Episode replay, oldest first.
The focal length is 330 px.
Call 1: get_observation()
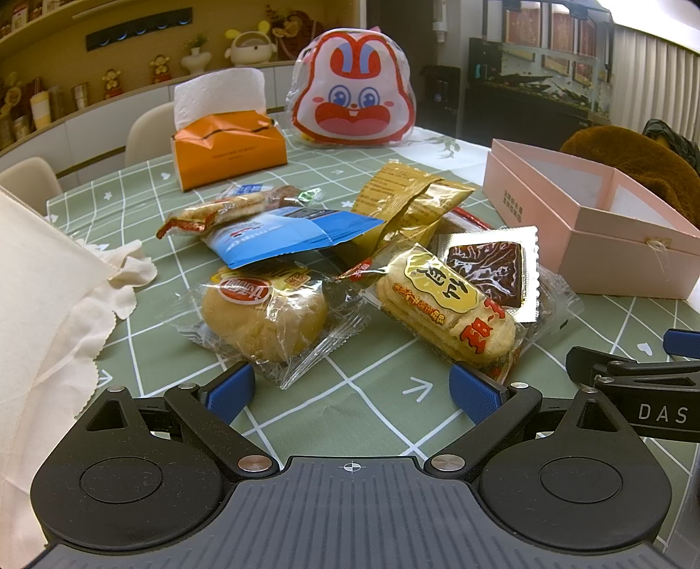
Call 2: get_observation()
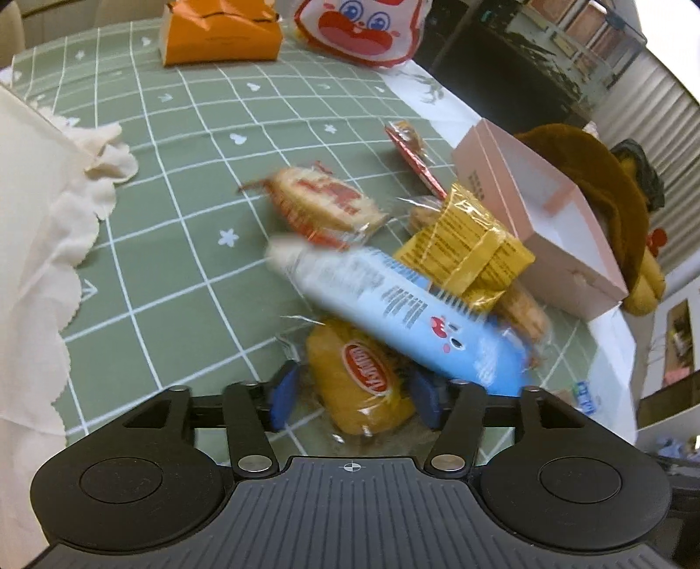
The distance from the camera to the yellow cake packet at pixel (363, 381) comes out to 5.7 inches.
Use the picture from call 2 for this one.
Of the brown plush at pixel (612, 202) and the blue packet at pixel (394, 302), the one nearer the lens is the blue packet.
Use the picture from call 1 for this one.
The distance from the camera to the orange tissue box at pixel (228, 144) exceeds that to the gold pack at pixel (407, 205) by 6.2 inches.
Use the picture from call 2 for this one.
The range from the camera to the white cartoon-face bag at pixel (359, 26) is 14.8 inches.
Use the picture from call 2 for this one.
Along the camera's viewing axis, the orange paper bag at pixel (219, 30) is 10.4 inches out.
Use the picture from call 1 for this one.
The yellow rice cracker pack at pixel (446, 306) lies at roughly 6.0 inches from the camera.
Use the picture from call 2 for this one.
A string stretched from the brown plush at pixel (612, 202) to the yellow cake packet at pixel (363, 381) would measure 30.7 inches.
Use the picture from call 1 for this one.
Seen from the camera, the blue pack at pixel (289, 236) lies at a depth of 6.9 inches.
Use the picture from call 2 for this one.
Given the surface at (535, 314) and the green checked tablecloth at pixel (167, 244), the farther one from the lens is the surface at (535, 314).
